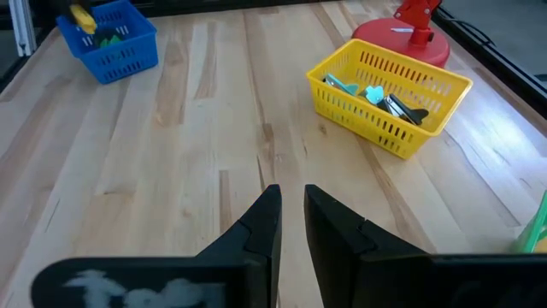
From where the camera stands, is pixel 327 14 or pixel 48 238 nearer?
pixel 48 238

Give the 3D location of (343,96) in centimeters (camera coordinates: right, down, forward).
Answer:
(7.6, -6.1, 29.9)

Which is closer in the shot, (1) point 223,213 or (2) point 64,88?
(1) point 223,213

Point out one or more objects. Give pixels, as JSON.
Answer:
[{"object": "yellow basket", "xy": [389, 95]}]

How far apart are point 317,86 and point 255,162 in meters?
0.112

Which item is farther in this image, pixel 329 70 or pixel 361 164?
pixel 329 70

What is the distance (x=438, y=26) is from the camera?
0.501 metres

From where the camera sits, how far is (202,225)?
26.3cm

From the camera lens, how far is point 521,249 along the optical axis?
19.6 cm

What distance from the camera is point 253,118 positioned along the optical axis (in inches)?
14.01

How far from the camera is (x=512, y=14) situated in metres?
2.485

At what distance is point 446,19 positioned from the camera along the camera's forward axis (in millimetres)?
488

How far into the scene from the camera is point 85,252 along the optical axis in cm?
24.8

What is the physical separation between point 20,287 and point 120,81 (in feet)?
0.947

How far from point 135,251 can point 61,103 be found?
273 millimetres

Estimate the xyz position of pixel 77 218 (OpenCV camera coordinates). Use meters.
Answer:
(-0.191, 0.064, 0.271)

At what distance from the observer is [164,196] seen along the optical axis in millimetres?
285

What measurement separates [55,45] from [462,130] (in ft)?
2.165
